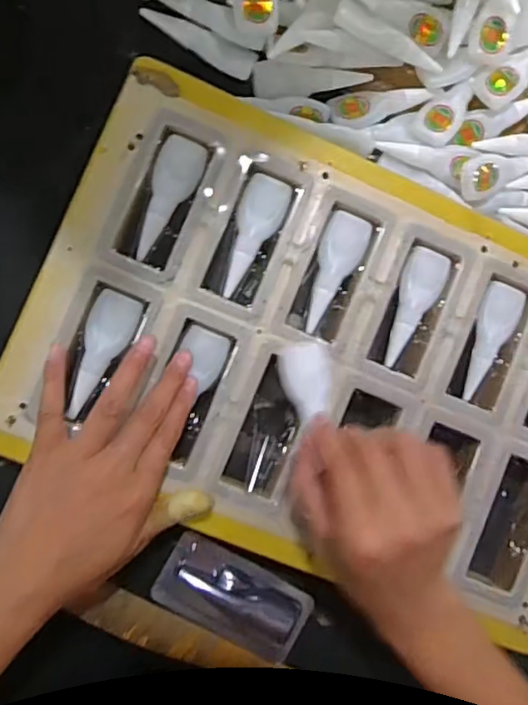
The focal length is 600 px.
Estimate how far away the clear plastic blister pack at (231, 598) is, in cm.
43.1
